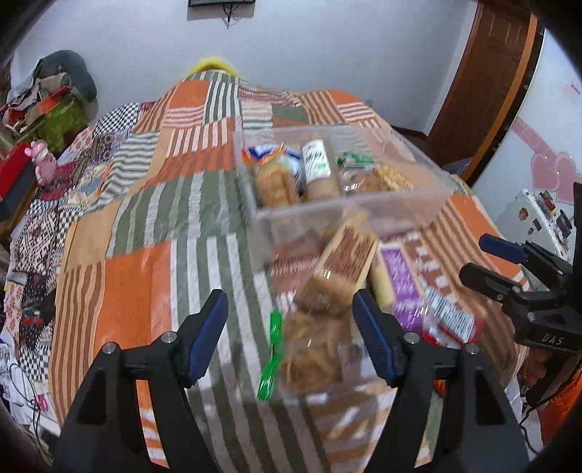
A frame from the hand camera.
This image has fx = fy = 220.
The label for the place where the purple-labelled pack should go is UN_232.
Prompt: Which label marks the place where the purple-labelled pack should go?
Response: The purple-labelled pack should go to the place labelled UN_232.

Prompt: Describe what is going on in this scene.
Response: Several packaged items lie on a patterned, striped cover in front of a pale bin that already holds other things. Black robot parts reach in from the bottom and right edges. There is a bright window area and a dark wooden post in the background.

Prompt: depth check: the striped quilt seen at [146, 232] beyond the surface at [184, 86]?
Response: No.

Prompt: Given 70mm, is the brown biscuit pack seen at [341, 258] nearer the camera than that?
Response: No.

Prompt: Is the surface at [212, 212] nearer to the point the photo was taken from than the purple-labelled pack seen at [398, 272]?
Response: No.

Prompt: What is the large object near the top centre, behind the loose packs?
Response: A pale bin holding several items

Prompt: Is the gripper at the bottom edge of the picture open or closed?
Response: Open

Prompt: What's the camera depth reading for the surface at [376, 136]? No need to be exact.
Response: 316mm.

